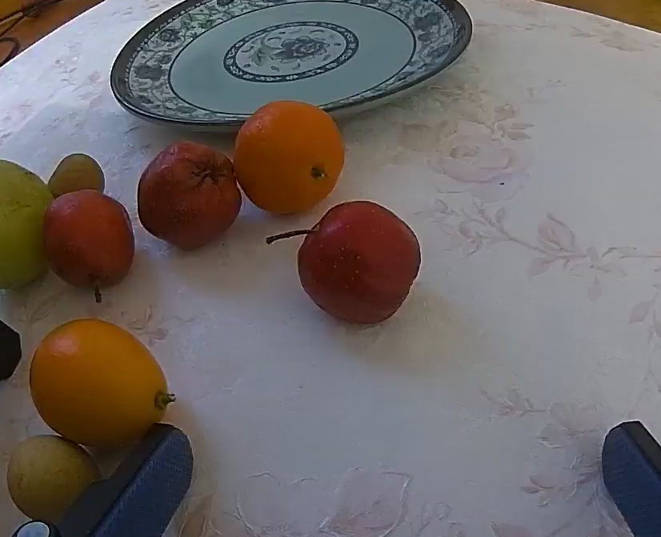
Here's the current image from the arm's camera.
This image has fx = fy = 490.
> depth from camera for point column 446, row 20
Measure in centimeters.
22.7 cm
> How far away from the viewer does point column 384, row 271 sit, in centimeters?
11.7 cm
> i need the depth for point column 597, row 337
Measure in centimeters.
11.9 cm
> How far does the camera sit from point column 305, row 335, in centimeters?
13.1 cm
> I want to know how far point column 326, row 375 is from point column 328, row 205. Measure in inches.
2.5 in
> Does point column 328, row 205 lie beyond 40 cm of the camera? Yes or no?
no
